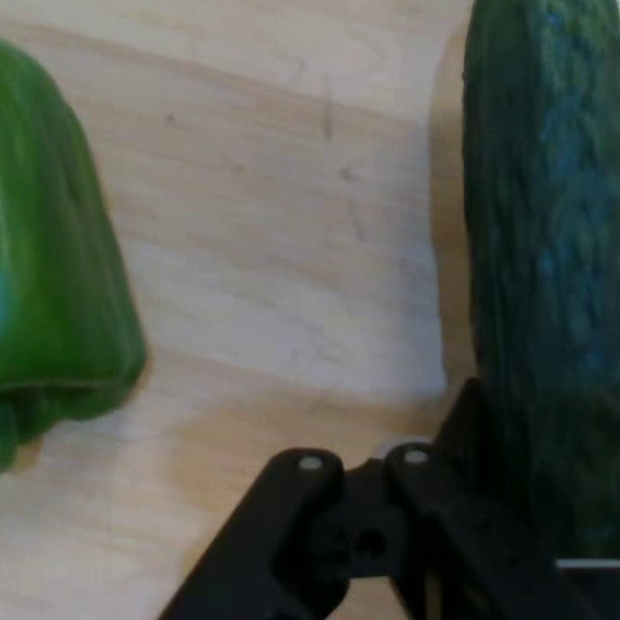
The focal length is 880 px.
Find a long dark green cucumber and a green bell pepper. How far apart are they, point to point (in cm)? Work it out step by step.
Long dark green cucumber: pixel (563, 257), depth ≈ 15.2 cm
Green bell pepper: pixel (15, 257), depth ≈ 16.5 cm
Offset in the image plane ≈ 9.9 cm
Depth offset = 16.5 - 15.2 = 1.3 cm
Distance = sqrt(offset in the image plane^2 + depth offset^2) = sqrt(9.9^2 + 1.3^2) = 10.0 cm
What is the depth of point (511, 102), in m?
0.158
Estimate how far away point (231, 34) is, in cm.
23.9
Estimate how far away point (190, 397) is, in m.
0.223
